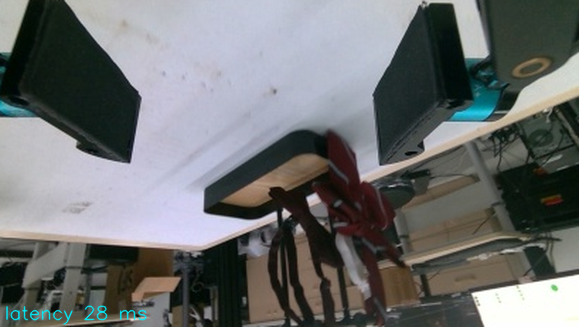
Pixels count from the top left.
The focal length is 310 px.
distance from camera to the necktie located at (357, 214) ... 293mm
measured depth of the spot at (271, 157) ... 333mm
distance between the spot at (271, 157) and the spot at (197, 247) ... 534mm
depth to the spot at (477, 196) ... 1632mm
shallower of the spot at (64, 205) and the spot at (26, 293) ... the spot at (64, 205)
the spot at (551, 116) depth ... 1290mm
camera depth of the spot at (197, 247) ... 773mm
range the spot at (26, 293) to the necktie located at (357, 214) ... 2760mm
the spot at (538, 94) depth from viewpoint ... 315mm
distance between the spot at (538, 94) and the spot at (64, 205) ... 589mm
